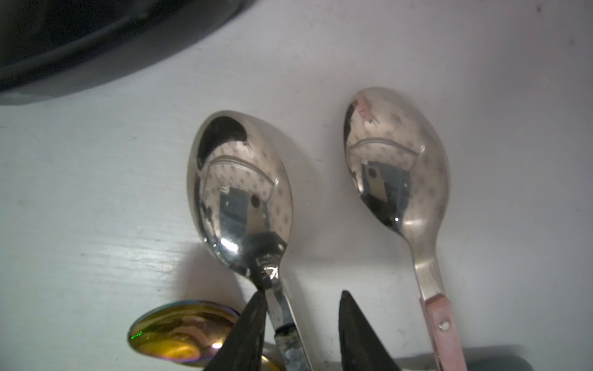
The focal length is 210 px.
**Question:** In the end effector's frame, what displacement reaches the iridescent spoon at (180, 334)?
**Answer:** 2 inches to the left, then 0 inches down, then 0 inches back.

